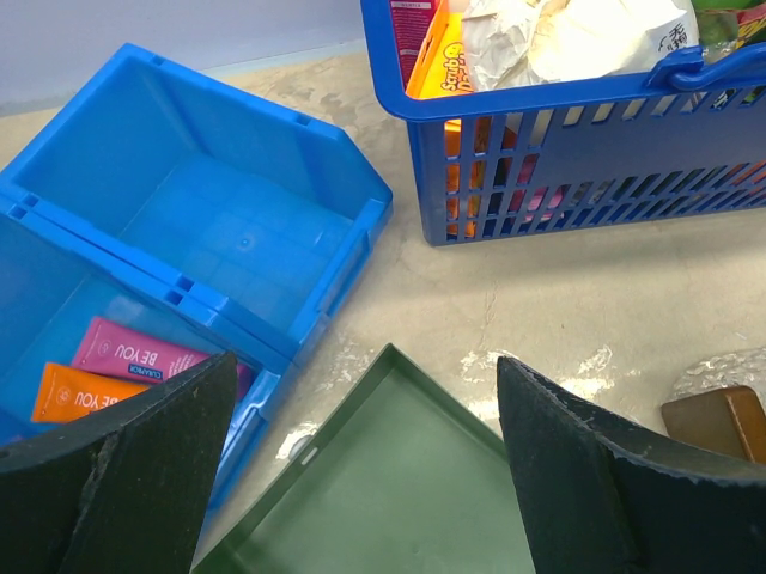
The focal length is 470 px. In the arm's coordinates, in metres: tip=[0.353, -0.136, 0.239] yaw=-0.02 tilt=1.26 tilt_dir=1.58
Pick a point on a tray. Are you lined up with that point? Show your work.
Tray: at (400, 487)
Where the gripper would land if lowered straight down: (397, 442)
Gap right in the picture ≈ 0.002 m
Gap up in the picture ≈ -0.031 m
Picture right, in the arm's axes = (cos(yaw), sin(yaw)) = (cos(-0.02), sin(-0.02)) = (1.000, -0.020)
Picture up, in the arm's axes = (-sin(yaw), cos(yaw)) = (0.020, 1.000)
Move = gap right * picture right + gap up * picture up = 0.002 * (1.000, -0.020) + (-0.031) * (0.020, 1.000) = (0.001, -0.031) m
Goal = tip + move = (0.353, -0.136) + (0.001, -0.031) = (0.354, -0.167) m
Length of the move = sqrt(0.001^2 + (-0.031)^2) = 0.031 m
Lined up (within 0.02 m)? 0.031 >= 0.02, so no
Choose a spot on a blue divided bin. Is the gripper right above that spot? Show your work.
Blue divided bin: at (241, 200)
Where the gripper would land if lowered straight down: (397, 442)
Gap right in the picture ≈ -0.145 m
Gap up in the picture ≈ 0.216 m
Picture right, in the arm's axes = (cos(yaw), sin(yaw)) = (cos(-0.02), sin(-0.02)) = (1.000, -0.020)
Picture up, in the arm's axes = (-sin(yaw), cos(yaw)) = (0.020, 1.000)
Move = gap right * picture right + gap up * picture up = -0.145 * (1.000, -0.020) + 0.216 * (0.020, 1.000) = (-0.141, 0.219) m
Goal = tip + move = (0.353, -0.136) + (-0.141, 0.219) = (0.212, 0.083) m
Length of the move = sqrt((-0.141)^2 + 0.219^2) = 0.260 m
Lined up (within 0.02 m)? 0.260 >= 0.02, so no
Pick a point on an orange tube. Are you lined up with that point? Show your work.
Orange tube: at (70, 394)
Where the gripper would land if lowered straight down: (397, 442)
Gap right in the picture ≈ -0.254 m
Gap up in the picture ≈ 0.034 m
Picture right, in the arm's axes = (cos(yaw), sin(yaw)) = (cos(-0.02), sin(-0.02)) = (1.000, -0.020)
Picture up, in the arm's axes = (-sin(yaw), cos(yaw)) = (0.020, 1.000)
Move = gap right * picture right + gap up * picture up = -0.254 * (1.000, -0.020) + 0.034 * (0.020, 1.000) = (-0.253, 0.039) m
Goal = tip + move = (0.353, -0.136) + (-0.253, 0.039) = (0.100, -0.097) m
Length of the move = sqrt((-0.253)^2 + 0.039^2) = 0.256 m
Lined up (within 0.02 m)? 0.256 >= 0.02, so no
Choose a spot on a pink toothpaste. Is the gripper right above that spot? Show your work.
Pink toothpaste: at (113, 349)
Where the gripper would land if lowered straight down: (397, 442)
Gap right in the picture ≈ -0.227 m
Gap up in the picture ≈ 0.069 m
Picture right, in the arm's axes = (cos(yaw), sin(yaw)) = (cos(-0.02), sin(-0.02)) = (1.000, -0.020)
Picture up, in the arm's axes = (-sin(yaw), cos(yaw)) = (0.020, 1.000)
Move = gap right * picture right + gap up * picture up = -0.227 * (1.000, -0.020) + 0.069 * (0.020, 1.000) = (-0.226, 0.074) m
Goal = tip + move = (0.353, -0.136) + (-0.226, 0.074) = (0.127, -0.062) m
Length of the move = sqrt((-0.226)^2 + 0.074^2) = 0.238 m
Lined up (within 0.02 m)? 0.238 >= 0.02, so no
